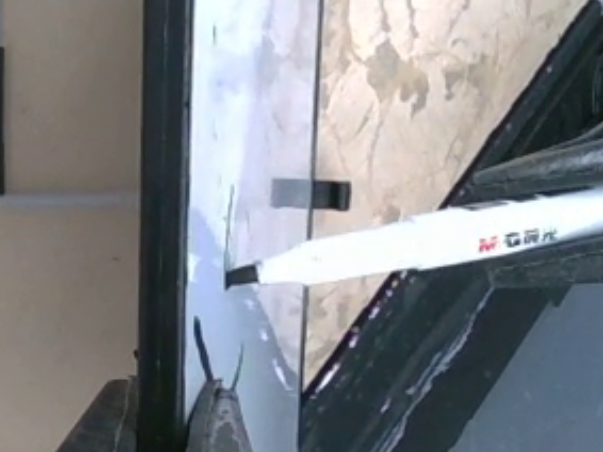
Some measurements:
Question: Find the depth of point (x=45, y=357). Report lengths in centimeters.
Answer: 35.5 cm.

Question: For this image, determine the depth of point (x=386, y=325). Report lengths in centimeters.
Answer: 48.9 cm.

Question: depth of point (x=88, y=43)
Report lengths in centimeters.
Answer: 34.8 cm.

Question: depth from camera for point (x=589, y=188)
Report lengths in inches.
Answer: 6.6 in.

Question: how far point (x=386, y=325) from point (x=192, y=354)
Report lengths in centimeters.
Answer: 37.6 cm.

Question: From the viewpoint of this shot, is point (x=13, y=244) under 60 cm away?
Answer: Yes.

